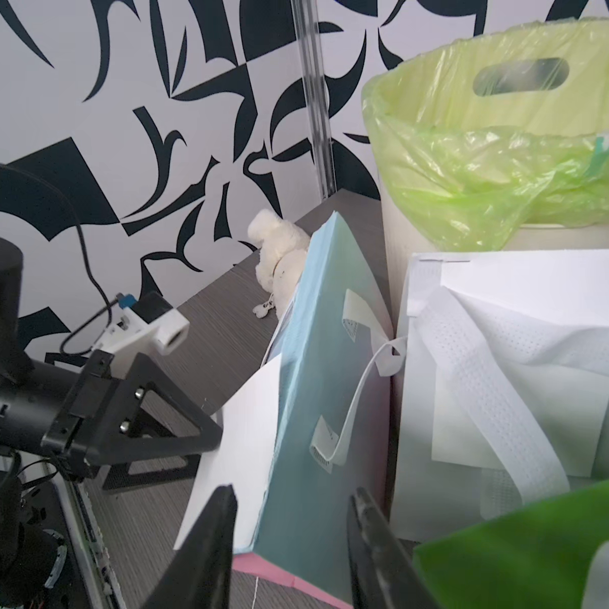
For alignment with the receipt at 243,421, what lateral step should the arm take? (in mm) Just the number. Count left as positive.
37

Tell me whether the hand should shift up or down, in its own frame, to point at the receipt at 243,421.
down

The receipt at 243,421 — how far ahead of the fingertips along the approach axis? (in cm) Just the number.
9.7

